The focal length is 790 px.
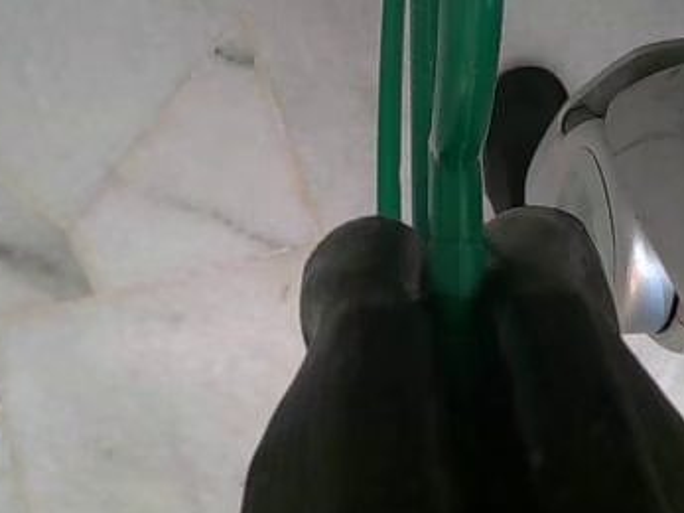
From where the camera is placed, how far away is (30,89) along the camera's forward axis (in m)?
0.628

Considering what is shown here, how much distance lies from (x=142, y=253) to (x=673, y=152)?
0.509 meters

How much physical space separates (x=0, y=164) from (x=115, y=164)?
0.313 feet

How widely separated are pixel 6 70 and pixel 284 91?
22.1cm

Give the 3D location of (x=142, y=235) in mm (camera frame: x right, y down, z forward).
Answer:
(-159, -17, 648)

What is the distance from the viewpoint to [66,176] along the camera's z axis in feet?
2.109

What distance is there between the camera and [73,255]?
659 millimetres

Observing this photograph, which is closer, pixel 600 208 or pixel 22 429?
pixel 600 208

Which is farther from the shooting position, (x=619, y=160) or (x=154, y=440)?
(x=154, y=440)

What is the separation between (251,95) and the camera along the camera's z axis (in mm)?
607

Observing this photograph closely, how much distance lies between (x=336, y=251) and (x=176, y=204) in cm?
56.8

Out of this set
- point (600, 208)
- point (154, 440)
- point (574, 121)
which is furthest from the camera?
point (154, 440)

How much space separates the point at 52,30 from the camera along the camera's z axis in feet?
2.012

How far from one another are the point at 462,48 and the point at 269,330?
1.940 feet

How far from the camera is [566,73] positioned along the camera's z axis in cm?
57.2

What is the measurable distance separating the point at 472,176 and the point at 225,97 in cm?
55.1

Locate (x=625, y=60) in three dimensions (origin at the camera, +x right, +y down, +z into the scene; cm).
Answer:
(12.3, -8.4, 33.0)

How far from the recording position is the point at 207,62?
0.605 m

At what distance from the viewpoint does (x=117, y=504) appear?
0.713 meters

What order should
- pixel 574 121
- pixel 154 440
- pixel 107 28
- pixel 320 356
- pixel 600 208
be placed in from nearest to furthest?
pixel 320 356, pixel 600 208, pixel 574 121, pixel 107 28, pixel 154 440

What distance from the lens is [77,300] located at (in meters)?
0.669

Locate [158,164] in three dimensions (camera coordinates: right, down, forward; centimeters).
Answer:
(-14.3, -7.3, 63.1)

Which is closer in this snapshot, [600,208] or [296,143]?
[600,208]
